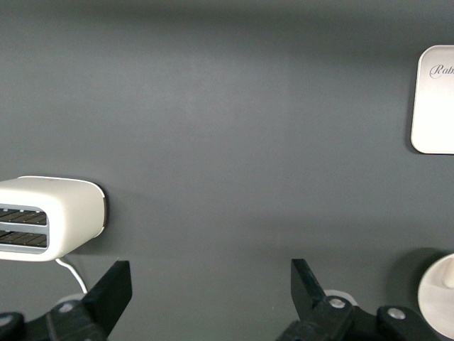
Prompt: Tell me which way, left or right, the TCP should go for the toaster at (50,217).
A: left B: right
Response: A

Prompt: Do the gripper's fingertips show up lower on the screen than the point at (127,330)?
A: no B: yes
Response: A

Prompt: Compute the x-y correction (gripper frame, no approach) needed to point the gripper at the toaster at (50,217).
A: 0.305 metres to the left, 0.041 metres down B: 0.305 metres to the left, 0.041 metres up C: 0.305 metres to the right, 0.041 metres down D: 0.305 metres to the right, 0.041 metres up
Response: A

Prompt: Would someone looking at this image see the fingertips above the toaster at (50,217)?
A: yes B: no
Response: B

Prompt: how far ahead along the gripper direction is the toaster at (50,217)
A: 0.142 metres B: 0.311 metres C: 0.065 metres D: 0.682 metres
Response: B

